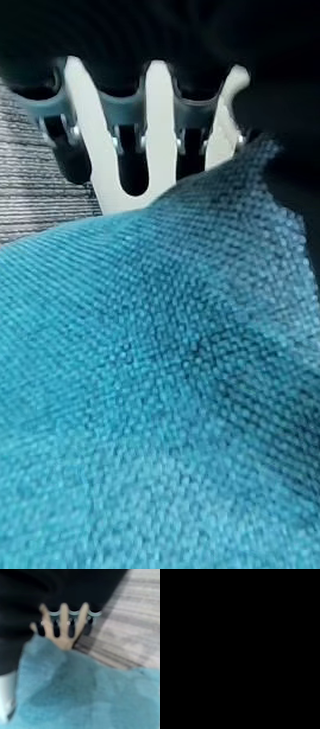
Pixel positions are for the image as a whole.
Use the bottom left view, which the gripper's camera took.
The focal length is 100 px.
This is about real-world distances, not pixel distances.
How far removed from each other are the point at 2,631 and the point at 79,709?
128mm

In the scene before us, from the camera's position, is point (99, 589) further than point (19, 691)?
No

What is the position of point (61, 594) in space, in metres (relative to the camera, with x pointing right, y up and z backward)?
(-0.012, 0.035, -0.070)

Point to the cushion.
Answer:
[90,692]

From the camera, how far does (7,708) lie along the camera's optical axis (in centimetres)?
7.6

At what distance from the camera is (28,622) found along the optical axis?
59 mm

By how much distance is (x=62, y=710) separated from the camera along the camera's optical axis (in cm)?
12.9

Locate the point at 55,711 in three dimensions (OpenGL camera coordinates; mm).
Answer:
(-31, -78, -126)

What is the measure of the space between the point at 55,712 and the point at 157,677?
0.851 feet

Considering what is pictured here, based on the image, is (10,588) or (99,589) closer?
(10,588)

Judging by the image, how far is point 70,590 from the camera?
2.70 inches

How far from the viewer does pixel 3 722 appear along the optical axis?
0.09m

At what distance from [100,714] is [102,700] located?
0.063 feet

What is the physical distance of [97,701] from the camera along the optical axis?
0.15 m

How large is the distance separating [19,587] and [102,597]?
5.5 cm

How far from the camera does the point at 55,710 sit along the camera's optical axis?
0.415ft

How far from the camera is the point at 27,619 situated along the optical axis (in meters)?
0.06
